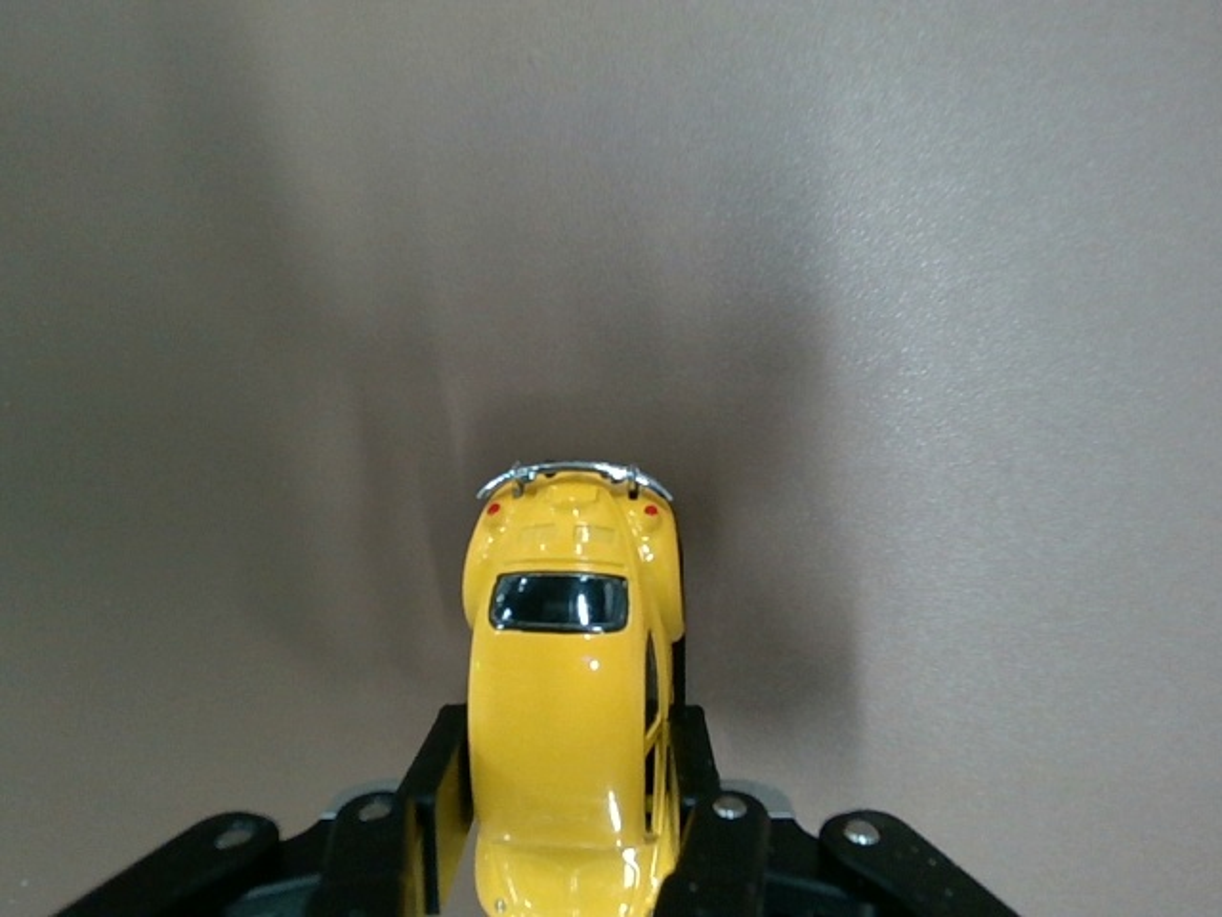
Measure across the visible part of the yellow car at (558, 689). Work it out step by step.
True span ≈ 3.8 cm
Opposite edges: (468, 689), (673, 689)
Span in pixels = 673 - 468 = 205 px
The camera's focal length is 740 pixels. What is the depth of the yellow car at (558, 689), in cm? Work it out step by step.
Depth = focal length × true span / span in pixels = 740 × 3.8 / 205 = 13.7 cm
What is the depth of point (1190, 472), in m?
0.14
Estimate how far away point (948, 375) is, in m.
0.15
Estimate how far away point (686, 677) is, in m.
0.17
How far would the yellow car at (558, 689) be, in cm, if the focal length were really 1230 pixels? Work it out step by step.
Depth = focal length × true span / span in pixels = 1230 × 3.8 / 205 = 22.8 cm
